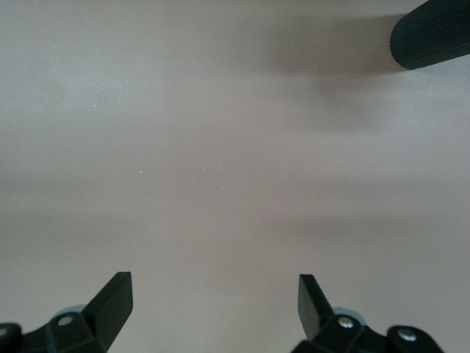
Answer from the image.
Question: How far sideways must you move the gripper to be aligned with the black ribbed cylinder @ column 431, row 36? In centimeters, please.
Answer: The lateral shift required before the jaws line up with the black ribbed cylinder @ column 431, row 36 is 28.1 cm right.

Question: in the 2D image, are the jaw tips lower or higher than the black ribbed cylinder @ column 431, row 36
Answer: In the 2D image, the jaw tips appear lower than the black ribbed cylinder @ column 431, row 36.

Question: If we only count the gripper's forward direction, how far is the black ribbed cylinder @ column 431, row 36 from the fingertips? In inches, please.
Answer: The axial distance from the jaws to the black ribbed cylinder @ column 431, row 36 is 9.8 in.

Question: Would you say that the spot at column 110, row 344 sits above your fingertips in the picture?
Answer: No.

